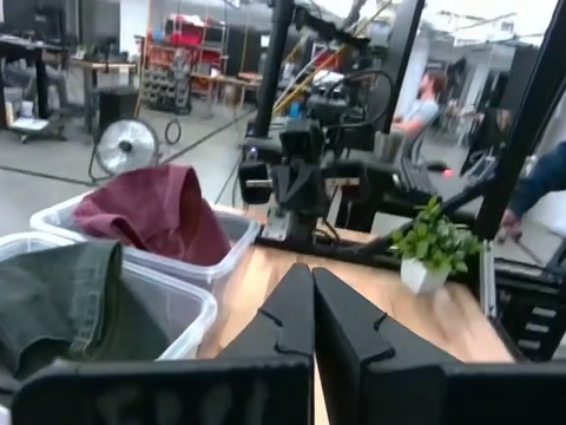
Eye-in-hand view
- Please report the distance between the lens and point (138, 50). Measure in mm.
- About 4590 mm from the camera.
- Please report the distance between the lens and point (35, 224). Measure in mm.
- About 457 mm from the camera.
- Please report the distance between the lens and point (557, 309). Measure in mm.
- About 836 mm from the camera.
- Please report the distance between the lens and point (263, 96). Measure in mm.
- About 1192 mm from the camera.
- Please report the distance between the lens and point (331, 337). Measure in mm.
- About 81 mm from the camera.
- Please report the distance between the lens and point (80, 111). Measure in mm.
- About 4561 mm from the camera.
